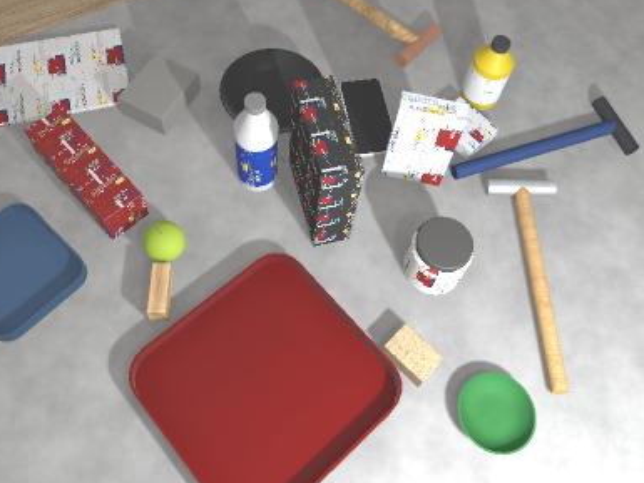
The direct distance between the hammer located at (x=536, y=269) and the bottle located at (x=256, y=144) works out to 0.459 m.
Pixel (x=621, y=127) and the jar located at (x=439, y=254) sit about 0.460 m from each other.
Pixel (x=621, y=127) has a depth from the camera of 1.148 m.
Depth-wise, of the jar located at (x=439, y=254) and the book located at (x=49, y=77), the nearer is the jar.
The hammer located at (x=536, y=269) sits 1.027 m from the camera.
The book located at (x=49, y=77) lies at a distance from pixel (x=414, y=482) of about 0.861 m.
